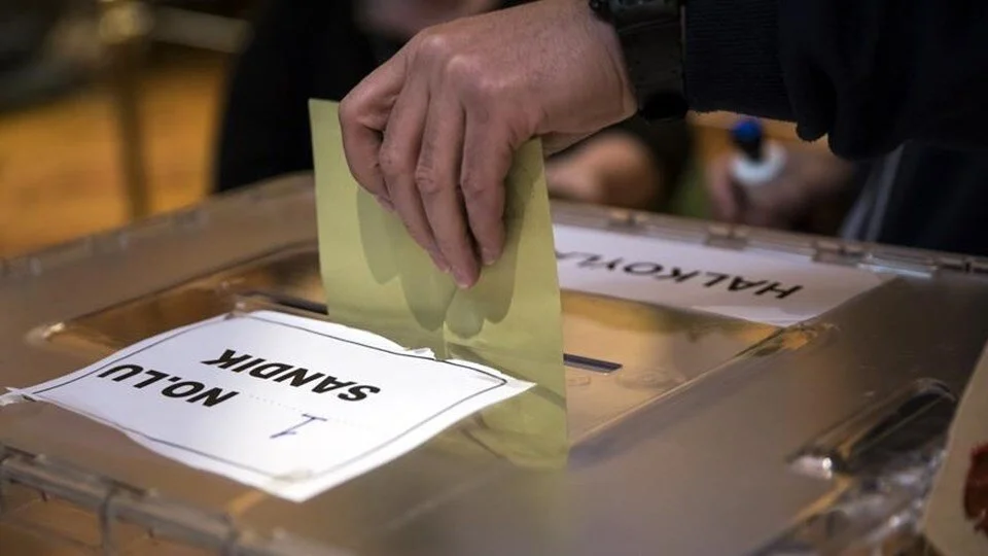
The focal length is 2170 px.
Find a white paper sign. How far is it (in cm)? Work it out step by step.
Location: (276, 397)
Edge pixels: (12, 393), (531, 385)
Span in pixels = √((531 − 12)² + (393 − 385)²) = 519 px
Real span ≈ 28.0 cm
Depth = focal length × real span / span in pixels = 2170 × 28.0 / 519 = 117.1 cm
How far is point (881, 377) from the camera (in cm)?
117.8
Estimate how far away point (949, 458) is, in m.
1.05
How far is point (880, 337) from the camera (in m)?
1.24
